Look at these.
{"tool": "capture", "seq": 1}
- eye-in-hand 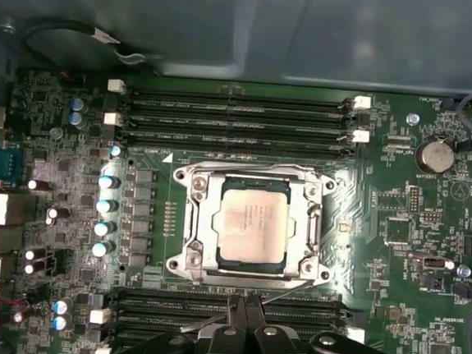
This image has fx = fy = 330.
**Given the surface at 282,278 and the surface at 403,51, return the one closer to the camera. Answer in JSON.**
{"answer": "surface at 403,51"}

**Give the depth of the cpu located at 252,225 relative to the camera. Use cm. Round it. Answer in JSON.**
{"answer_cm": 20}

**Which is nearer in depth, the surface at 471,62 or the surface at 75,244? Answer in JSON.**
{"answer": "surface at 471,62"}

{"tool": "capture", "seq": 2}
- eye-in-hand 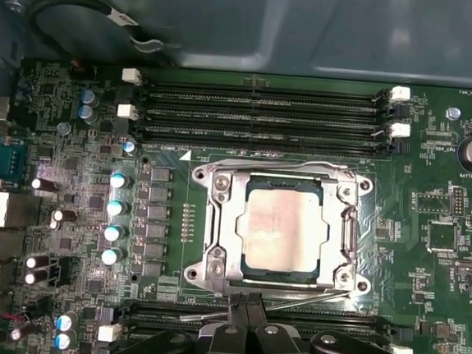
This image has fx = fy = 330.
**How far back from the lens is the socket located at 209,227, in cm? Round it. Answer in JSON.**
{"answer_cm": 18}

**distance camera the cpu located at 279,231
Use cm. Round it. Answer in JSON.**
{"answer_cm": 18}

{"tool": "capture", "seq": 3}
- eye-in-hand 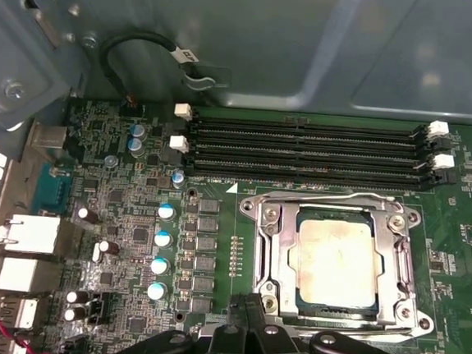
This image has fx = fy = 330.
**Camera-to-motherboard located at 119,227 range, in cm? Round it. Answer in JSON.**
{"answer_cm": 18}

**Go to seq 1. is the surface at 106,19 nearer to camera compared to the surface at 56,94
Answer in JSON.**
{"answer": true}

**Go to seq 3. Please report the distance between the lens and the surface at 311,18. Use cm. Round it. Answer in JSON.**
{"answer_cm": 14}

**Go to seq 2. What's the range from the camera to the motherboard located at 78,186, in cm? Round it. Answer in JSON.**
{"answer_cm": 18}

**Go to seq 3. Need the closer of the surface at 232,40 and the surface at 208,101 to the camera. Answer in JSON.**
{"answer": "surface at 232,40"}

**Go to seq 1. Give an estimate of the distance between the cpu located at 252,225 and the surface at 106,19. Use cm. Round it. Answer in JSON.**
{"answer_cm": 13}

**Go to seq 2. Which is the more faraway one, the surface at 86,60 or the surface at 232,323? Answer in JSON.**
{"answer": "surface at 86,60"}

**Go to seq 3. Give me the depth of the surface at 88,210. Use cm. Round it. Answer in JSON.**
{"answer_cm": 17}

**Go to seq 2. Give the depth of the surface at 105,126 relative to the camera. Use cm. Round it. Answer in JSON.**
{"answer_cm": 19}

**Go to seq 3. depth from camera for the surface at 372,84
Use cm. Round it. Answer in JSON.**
{"answer_cm": 18}

